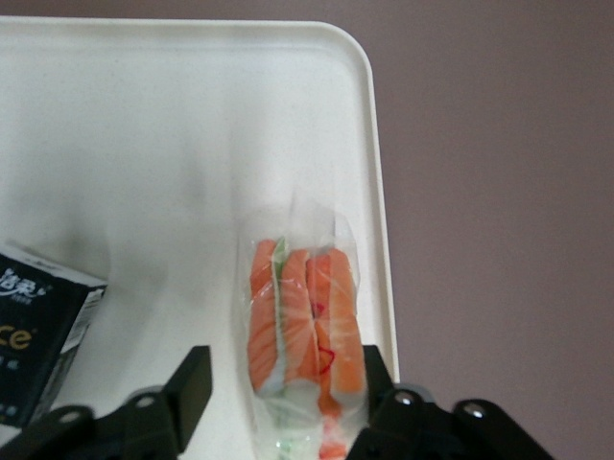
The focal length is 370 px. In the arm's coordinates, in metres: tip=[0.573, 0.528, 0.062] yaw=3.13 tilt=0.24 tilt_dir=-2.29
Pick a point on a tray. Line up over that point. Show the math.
Tray: pixel (369, 144)
Where the gripper would land: (288, 357)
Error right in the image ≈ 0.058 m
Error up in the image ≈ 0.110 m
Image right, in the arm's axes = (cos(yaw), sin(yaw)) = (cos(3.13), sin(3.13)) = (-1.000, 0.012)
Image up, in the arm's axes = (-sin(yaw), cos(yaw)) = (-0.012, -1.000)
Move = error right × image right + error up × image up = 0.058 × (-1.000, 0.012) + 0.110 × (-0.012, -1.000) = (-0.059, -0.109) m
New position = tip + move = (0.573, 0.528) + (-0.059, -0.109) = (0.514, 0.419) m
Length of the move = √((-0.059)² + (-0.109)²) = 0.124 m
Lined up before moving (within 0.02 m)? 0.124 ≥ 0.02, so no
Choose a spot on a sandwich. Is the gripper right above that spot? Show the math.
Sandwich: pixel (302, 331)
Where the gripper would land: (288, 357)
Error right in the image ≈ 0.006 m
Error up in the image ≈ 0.011 m
Image right, in the arm's axes = (cos(yaw), sin(yaw)) = (cos(3.13), sin(3.13)) = (-1.000, 0.012)
Image up, in the arm's axes = (-sin(yaw), cos(yaw)) = (-0.012, -1.000)
Move = error right × image right + error up × image up = 0.006 × (-1.000, 0.012) + 0.011 × (-0.012, -1.000) = (-0.006, -0.011) m
New position = tip + move = (0.573, 0.528) + (-0.006, -0.011) = (0.567, 0.517) m
Length of the move = √((-0.006)² + (-0.011)²) = 0.013 m
Lined up (within 0.02 m)? 0.013 < 0.02, so yes
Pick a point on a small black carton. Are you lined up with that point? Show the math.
Small black carton: pixel (38, 331)
Where the gripper would land: (288, 357)
Error right in the image ≈ -0.114 m
Error up in the image ≈ 0.009 m
Image right, in the arm's axes = (cos(yaw), sin(yaw)) = (cos(3.13), sin(3.13)) = (-1.000, 0.012)
Image up, in the arm's axes = (-sin(yaw), cos(yaw)) = (-0.012, -1.000)
Move = error right × image right + error up × image up = -0.114 × (-1.000, 0.012) + 0.009 × (-0.012, -1.000) = (0.114, -0.010) m
New position = tip + move = (0.573, 0.528) + (0.114, -0.010) = (0.687, 0.518) m
Length of the move = √(0.114² + (-0.010)²) = 0.114 m
Lined up (within 0.02 m)? 0.114 ≥ 0.02, so no
